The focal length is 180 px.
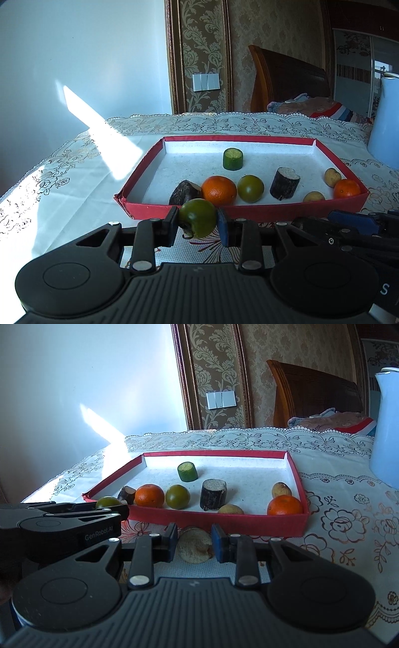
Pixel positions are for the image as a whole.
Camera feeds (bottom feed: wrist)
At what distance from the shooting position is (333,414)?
105.5 centimetres

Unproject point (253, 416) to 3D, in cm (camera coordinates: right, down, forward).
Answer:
(38.2, -41.4, 109.3)

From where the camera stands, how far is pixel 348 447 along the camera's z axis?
38.1cm

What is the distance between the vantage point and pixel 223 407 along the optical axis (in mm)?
947

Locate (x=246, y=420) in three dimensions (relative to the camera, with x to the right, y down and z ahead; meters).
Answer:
(0.316, -0.362, 1.039)

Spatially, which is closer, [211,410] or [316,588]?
[316,588]

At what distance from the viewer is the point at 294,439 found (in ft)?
1.564

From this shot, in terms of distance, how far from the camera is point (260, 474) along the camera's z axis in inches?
12.46

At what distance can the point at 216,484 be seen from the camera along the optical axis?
0.245m

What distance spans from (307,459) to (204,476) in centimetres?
22.4

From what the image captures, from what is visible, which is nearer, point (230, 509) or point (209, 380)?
point (230, 509)

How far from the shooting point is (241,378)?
36.23 inches

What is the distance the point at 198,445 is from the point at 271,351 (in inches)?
41.30

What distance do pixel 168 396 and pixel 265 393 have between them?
657mm

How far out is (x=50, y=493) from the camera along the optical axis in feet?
1.279

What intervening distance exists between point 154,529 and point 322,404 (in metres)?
1.596

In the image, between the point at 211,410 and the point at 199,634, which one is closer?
the point at 199,634

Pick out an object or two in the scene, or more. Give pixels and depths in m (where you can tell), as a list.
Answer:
- tray [224, 519]: 0.193 m
- lace tablecloth [349, 513]
- white jug [386, 428]
- green tomato [178, 496]: 0.250 m
